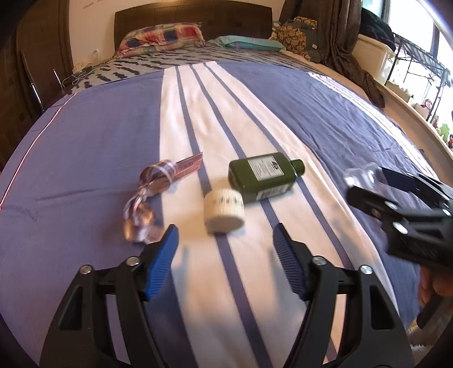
the white tape roll grip opening	1.2 inches
the dark green bottle depth estimate	6.3 inches
farther object (the striped ribbon | the white tape roll)	the striped ribbon
